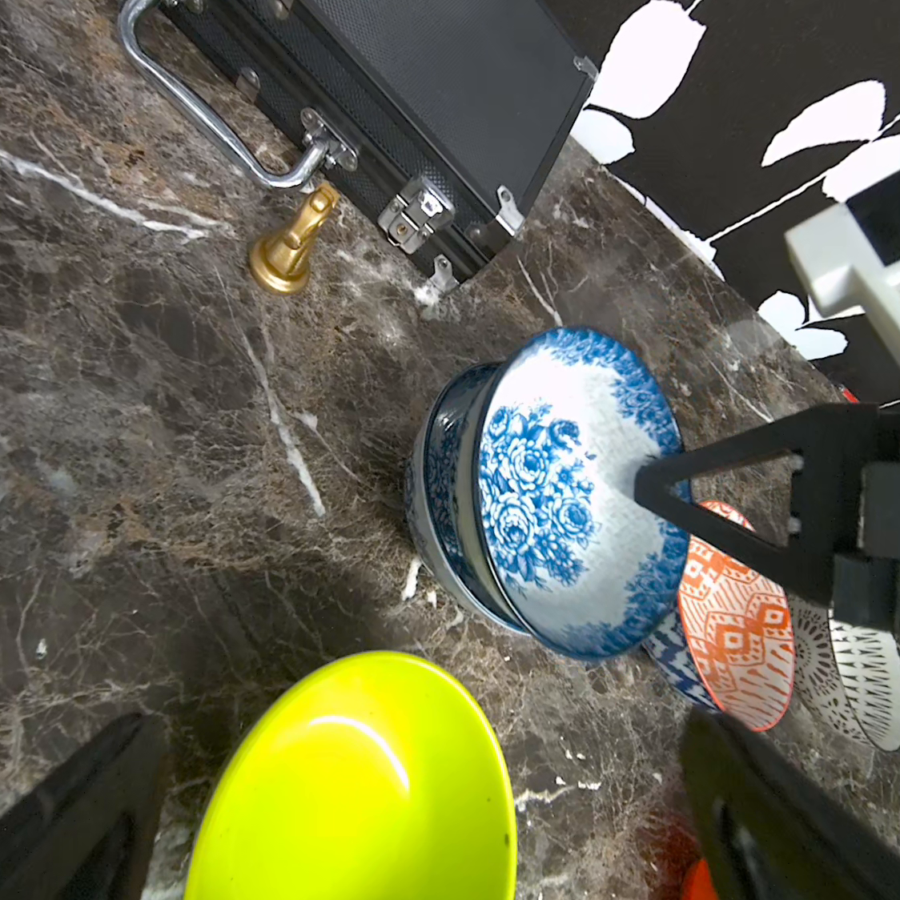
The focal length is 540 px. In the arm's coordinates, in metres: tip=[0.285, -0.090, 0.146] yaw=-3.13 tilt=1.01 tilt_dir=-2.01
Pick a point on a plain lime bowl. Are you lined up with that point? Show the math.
Plain lime bowl: pixel (359, 821)
Going straight down, the gripper lands at: (263, 714)
Error right in the image ≈ 0.056 m
Error up in the image ≈ -0.038 m
Image right, in the arm's axes = (cos(yaw), sin(yaw)) = (cos(-3.13), sin(-3.13)) = (-1.000, -0.012)
Image up, in the arm's axes = (-sin(yaw), cos(yaw)) = (0.012, -1.000)
Move = error right × image right + error up × image up = 0.056 × (-1.000, -0.012) + (-0.038) × (0.012, -1.000) = (-0.056, 0.037) m
Goal = tip + move = (0.285, -0.090) + (-0.056, 0.037) = (0.229, -0.053) m
Distance to move = √((-0.056)² + 0.037²) = 0.067 m
Lined up (within 0.02 m)? 0.067 ≥ 0.02, so no
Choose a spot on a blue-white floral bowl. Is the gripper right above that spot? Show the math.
Blue-white floral bowl: pixel (584, 558)
Going straight down, the gripper lands at: (263, 714)
Error right in the image ≈ 0.138 m
Error up in the image ≈ 0.055 m
Image right, in the arm's axes = (cos(yaw), sin(yaw)) = (cos(-3.13), sin(-3.13)) = (-1.000, -0.012)
Image up, in the arm's axes = (-sin(yaw), cos(yaw)) = (0.012, -1.000)
Move = error right × image right + error up × image up = 0.138 × (-1.000, -0.012) + 0.055 × (0.012, -1.000) = (-0.137, -0.057) m
Goal = tip + move = (0.285, -0.090) + (-0.137, -0.057) = (0.148, -0.147) m
Distance to move = √((-0.137)² + (-0.057)²) = 0.148 m
Lined up (within 0.02 m)? 0.148 ≥ 0.02, so no
